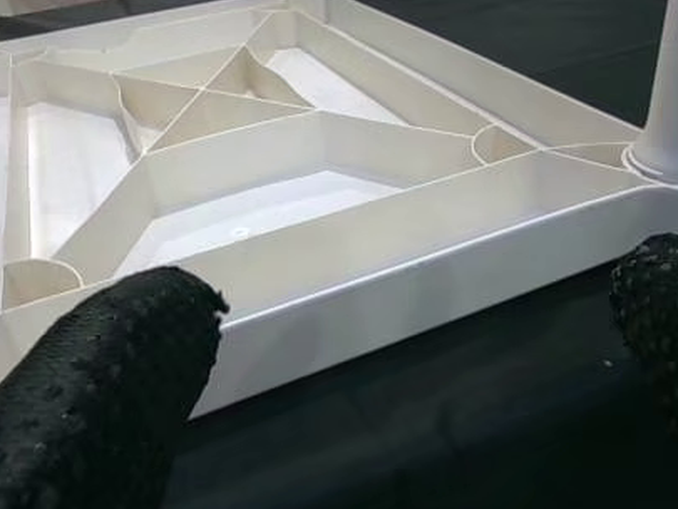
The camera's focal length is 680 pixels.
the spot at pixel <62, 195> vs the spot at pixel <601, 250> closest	The spot at pixel <601, 250>.
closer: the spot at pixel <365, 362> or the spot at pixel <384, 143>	The spot at pixel <365, 362>.
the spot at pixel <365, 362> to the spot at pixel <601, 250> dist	0.11 meters.
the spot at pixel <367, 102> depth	0.49 meters.
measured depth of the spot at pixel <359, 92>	0.51 meters.
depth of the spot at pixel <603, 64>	0.51 meters.
